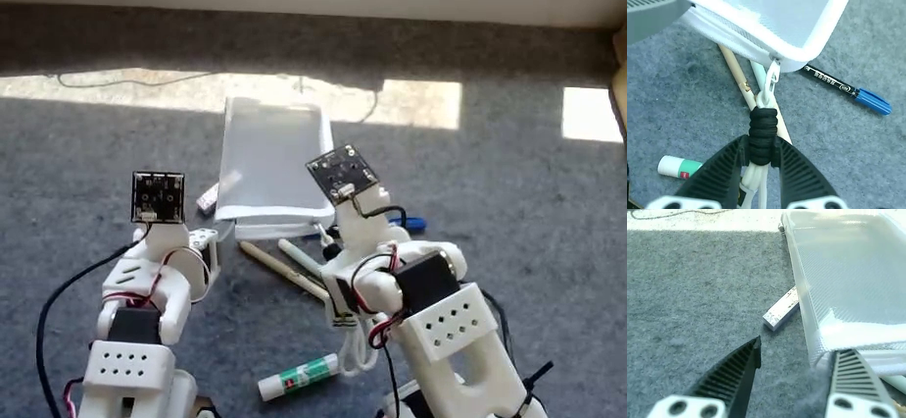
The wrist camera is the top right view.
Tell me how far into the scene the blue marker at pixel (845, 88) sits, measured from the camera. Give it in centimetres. The blue marker at pixel (845, 88) sits about 21.0 centimetres away.
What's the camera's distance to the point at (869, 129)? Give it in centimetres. Close to 22.1 centimetres.
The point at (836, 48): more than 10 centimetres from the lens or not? yes
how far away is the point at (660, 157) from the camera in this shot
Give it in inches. Maybe 8.6 inches.
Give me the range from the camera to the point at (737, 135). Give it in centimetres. 21.9 centimetres from the camera.
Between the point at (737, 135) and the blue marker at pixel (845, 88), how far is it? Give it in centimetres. Approximately 12.9 centimetres.
